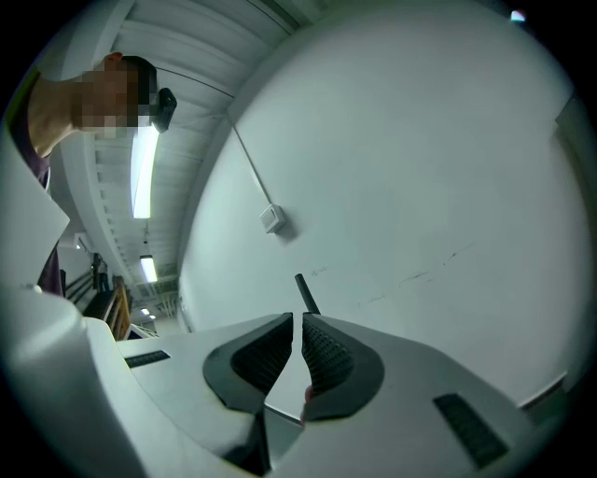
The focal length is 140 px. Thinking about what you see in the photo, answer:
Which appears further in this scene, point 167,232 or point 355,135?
point 167,232

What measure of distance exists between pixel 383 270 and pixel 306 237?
274 mm

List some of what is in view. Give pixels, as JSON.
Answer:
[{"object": "nozzle", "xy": [305, 292]}]

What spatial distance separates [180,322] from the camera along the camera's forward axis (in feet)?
11.234

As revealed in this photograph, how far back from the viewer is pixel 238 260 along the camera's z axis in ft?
2.591

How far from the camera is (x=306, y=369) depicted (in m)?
0.537

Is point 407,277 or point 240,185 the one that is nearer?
point 407,277

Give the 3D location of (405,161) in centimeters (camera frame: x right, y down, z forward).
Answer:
(29.3, -22.1, 29.8)

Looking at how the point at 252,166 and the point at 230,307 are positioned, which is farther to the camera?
the point at 230,307

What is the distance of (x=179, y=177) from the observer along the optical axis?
1.237 metres

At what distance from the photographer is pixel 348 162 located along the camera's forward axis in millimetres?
394

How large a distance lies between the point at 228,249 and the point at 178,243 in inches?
82.18

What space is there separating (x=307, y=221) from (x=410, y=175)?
0.351 metres

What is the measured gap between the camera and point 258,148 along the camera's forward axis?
25.10 inches

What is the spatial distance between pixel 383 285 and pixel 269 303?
51.9 cm

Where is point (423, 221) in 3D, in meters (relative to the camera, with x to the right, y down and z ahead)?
(0.321, -0.052, 0.289)

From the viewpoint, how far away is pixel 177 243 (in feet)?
6.816

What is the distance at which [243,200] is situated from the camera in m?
0.728
